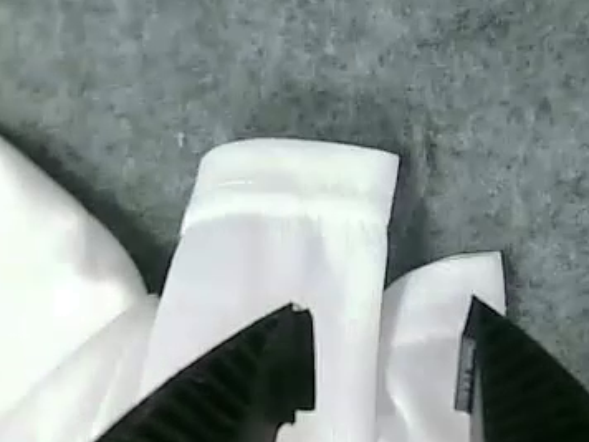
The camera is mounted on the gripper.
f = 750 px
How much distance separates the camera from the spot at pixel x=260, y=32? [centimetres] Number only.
16.9
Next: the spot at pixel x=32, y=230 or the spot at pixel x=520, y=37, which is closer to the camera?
spot at pixel x=520, y=37
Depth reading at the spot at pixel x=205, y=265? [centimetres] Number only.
17.3
